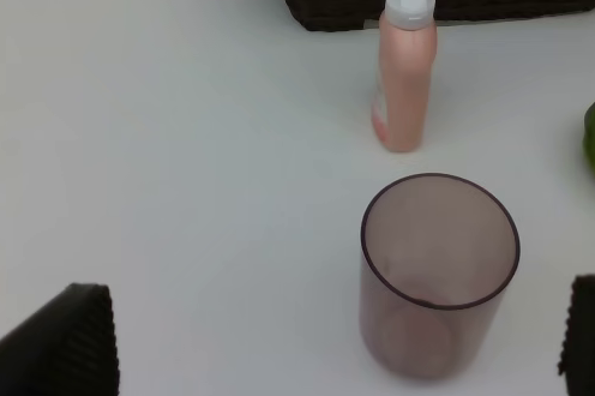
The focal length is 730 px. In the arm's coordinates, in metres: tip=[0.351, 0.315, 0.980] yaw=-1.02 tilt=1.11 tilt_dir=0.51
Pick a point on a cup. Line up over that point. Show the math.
Cup: pixel (439, 240)
Spot straight below the gripper: below the picture
Error right in the picture ≈ 0.073 m
Error up in the picture ≈ 0.138 m
Picture right, in the arm's axes = (cos(yaw), sin(yaw)) = (cos(-1.02), sin(-1.02)) = (0.523, -0.852)
Picture up, in the arm's axes = (-sin(yaw), cos(yaw)) = (0.852, 0.523)
Move = error right * picture right + error up * picture up = 0.073 * (0.523, -0.852) + 0.138 * (0.852, 0.523) = (0.156, 0.010) m
New position = tip + move = (0.351, 0.315) + (0.156, 0.010) = (0.507, 0.325) m
Length of the move = sqrt(0.156^2 + 0.010^2) = 0.156 m
Already lined up (within 0.02 m)? 0.156 >= 0.02, so no
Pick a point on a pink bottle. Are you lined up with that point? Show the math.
Pink bottle: pixel (407, 25)
Spot straight below the gripper: below the picture
Error right in the picture ≈ 0.059 m
Error up in the picture ≈ 0.249 m
Picture right, in the arm's axes = (cos(yaw), sin(yaw)) = (cos(-1.02), sin(-1.02)) = (0.523, -0.852)
Picture up, in the arm's axes = (-sin(yaw), cos(yaw)) = (0.852, 0.523)
Move = error right * picture right + error up * picture up = 0.059 * (0.523, -0.852) + 0.249 * (0.852, 0.523) = (0.243, 0.080) m
New position = tip + move = (0.351, 0.315) + (0.243, 0.080) = (0.594, 0.395) m
Length of the move = sqrt(0.243^2 + 0.080^2) = 0.256 m
Lined up (within 0.02 m)? 0.256 >= 0.02, so no
